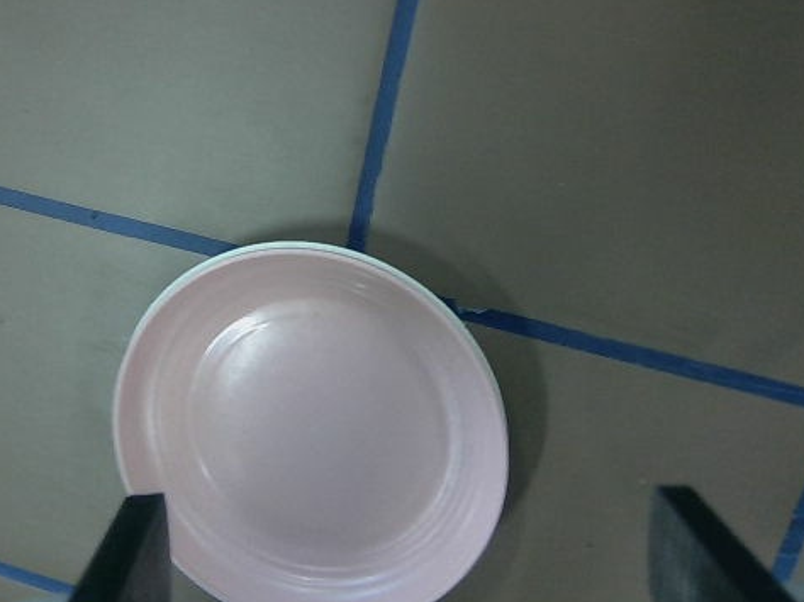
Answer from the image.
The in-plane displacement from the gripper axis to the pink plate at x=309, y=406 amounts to 1.2 inches to the left and 2.6 inches down.
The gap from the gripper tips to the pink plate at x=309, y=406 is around 10.3 inches.
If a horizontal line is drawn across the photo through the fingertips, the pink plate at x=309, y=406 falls above it.
